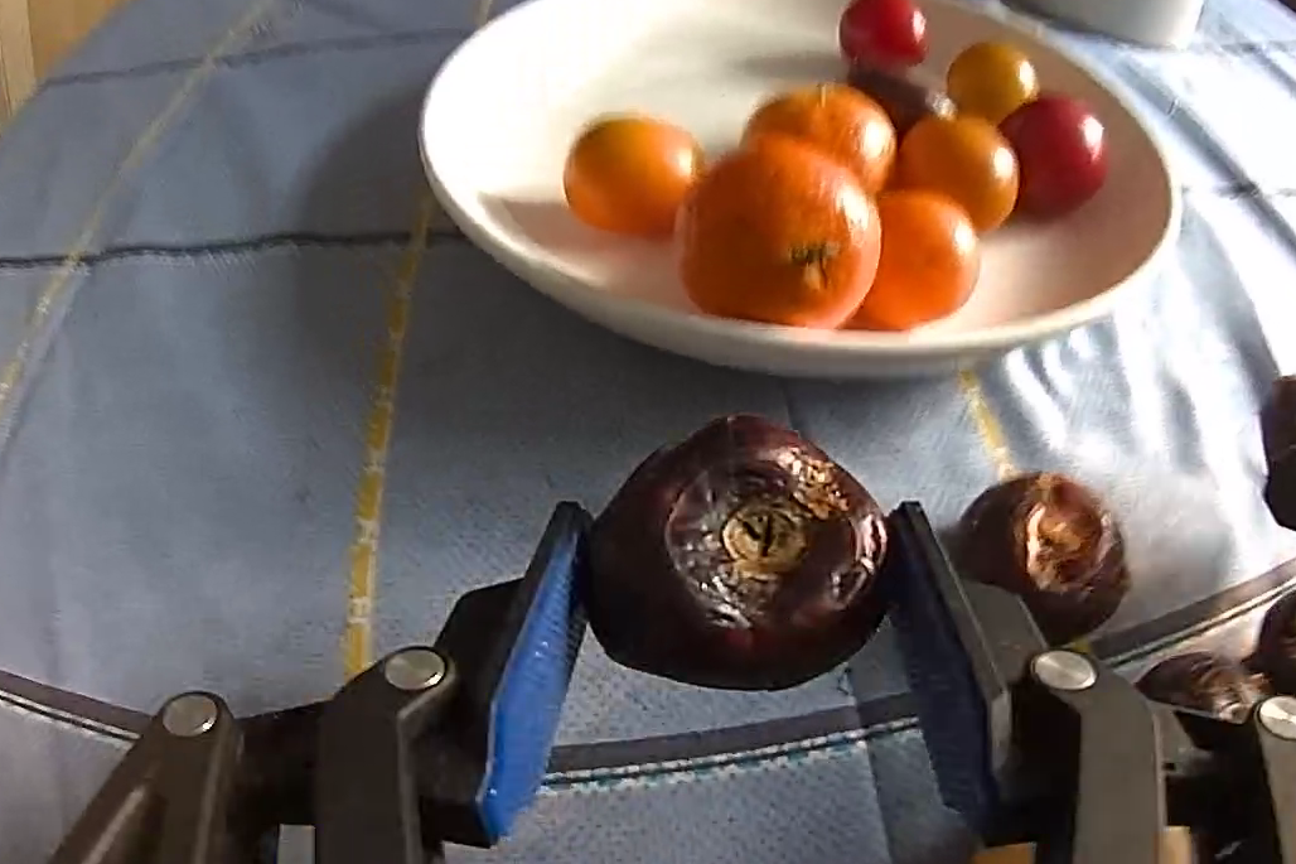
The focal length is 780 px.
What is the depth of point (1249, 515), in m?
0.180
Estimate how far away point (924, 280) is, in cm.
18.7
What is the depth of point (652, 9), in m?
0.323
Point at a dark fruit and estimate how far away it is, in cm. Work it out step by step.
Pixel: (739, 553)
Endpoints: (584, 543), (886, 562)
Size in pixels = √((886 − 584)² + (562 − 543)²) = 303 px
Physical size ≈ 4.4 cm
Depth = focal length × physical size / size in pixels = 780 × 4.4 / 303 = 11.3 cm
